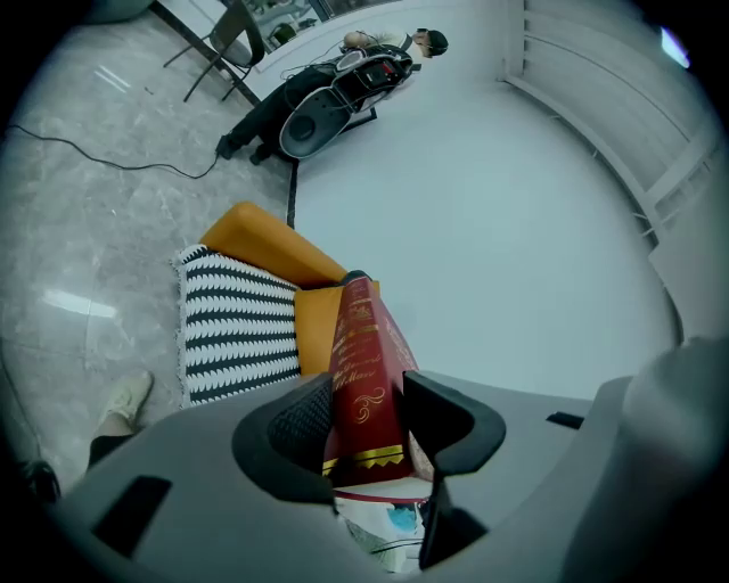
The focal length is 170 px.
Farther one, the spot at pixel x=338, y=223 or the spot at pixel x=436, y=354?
spot at pixel x=338, y=223
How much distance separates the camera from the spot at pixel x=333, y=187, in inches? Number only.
45.5
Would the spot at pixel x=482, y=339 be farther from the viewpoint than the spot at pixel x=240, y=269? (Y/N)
Y
